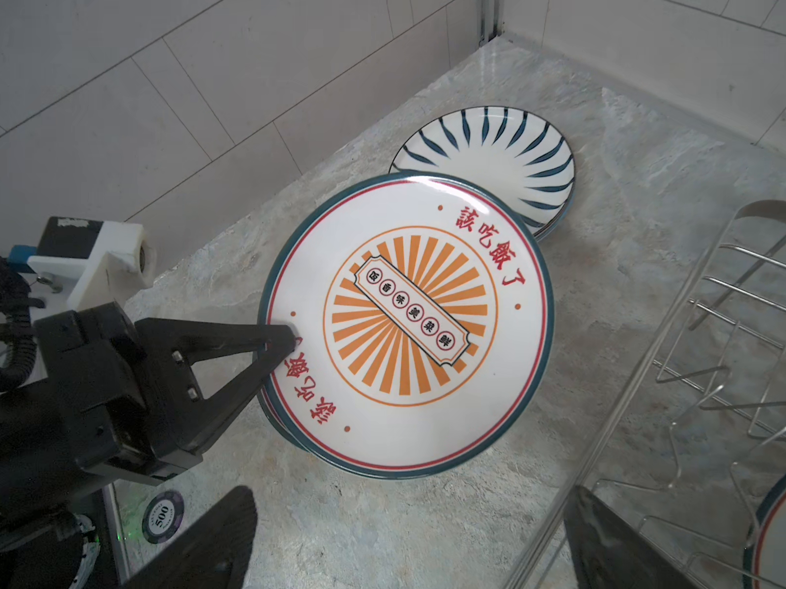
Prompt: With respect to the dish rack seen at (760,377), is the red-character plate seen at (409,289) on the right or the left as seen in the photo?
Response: left

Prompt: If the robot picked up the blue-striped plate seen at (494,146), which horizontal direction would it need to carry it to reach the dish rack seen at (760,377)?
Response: right

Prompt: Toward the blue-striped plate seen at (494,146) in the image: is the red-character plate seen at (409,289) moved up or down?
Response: up

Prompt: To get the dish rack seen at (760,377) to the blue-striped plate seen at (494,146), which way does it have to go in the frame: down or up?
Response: up

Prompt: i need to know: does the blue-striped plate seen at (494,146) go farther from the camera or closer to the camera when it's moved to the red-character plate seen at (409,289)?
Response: closer

